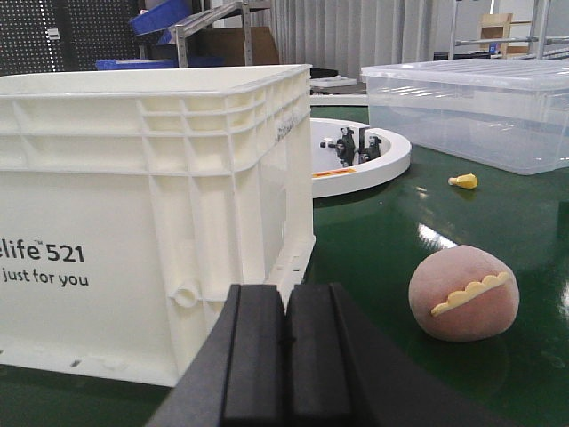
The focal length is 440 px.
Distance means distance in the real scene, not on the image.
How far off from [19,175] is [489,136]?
80.1cm

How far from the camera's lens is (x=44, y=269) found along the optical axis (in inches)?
12.90

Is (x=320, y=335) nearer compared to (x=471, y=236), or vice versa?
(x=320, y=335)

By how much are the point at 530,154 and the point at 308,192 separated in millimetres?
490

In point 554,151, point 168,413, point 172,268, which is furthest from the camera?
point 554,151

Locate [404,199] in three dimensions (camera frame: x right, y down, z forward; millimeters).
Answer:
(192, 0, 708)

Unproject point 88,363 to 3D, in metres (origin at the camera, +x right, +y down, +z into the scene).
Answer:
(-0.155, 0.129, 0.349)

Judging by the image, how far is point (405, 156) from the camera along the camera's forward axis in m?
0.830

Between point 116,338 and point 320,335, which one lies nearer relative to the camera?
point 320,335

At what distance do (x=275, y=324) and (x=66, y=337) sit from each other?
0.317 metres

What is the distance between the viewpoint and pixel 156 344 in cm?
33.4

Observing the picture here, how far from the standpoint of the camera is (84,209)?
301 millimetres

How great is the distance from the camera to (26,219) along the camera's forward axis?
31.4cm

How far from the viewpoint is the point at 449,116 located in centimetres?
93.9

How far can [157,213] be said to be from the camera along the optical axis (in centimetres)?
28.3

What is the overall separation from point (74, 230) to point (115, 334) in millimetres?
89

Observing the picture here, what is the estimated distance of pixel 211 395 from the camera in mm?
76

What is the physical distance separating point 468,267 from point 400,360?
295mm

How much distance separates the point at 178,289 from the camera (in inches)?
11.84

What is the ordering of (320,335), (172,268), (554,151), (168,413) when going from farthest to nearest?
(554,151) → (172,268) → (320,335) → (168,413)

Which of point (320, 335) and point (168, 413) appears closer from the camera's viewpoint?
point (168, 413)

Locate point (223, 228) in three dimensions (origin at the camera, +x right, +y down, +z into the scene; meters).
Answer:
(-0.041, 0.019, 0.292)

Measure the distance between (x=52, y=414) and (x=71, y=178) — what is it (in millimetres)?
165
